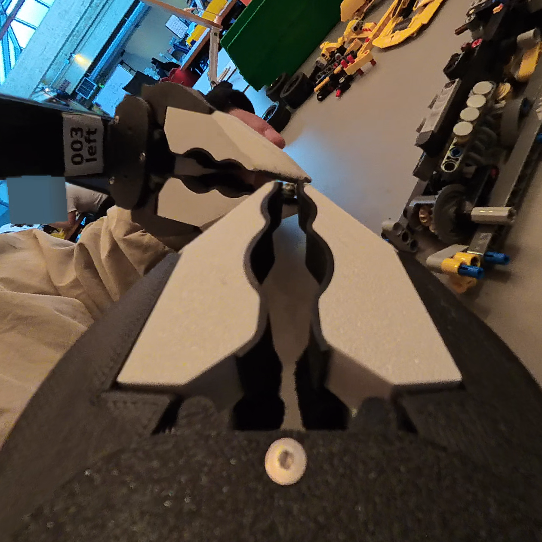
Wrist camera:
How far into the scene is the spot at (201, 447), counting from the camera in centimeters? Tell me briefly.
About 5.6 centimetres from the camera.

closer to camera: the spot at (14, 352) or the spot at (147, 202)? Answer in a sentence.
The spot at (147, 202) is closer.

Say which is more distant from the camera: the spot at (524, 247) or the spot at (15, 127). Answer in a sentence.
The spot at (15, 127) is more distant.

Camera distance of the spot at (343, 358) in centimeters? Tell me briefly.
Roughly 7.0 centimetres.

Give me the direct distance from the spot at (14, 352) to the spot at (201, 447). (Unit: centimeters) Answer in a sentence.
I get 36.7 centimetres.

What's the depth of the spot at (493, 216) in this frame in centimeters? Tell me briefly.
Roughly 13.9 centimetres.

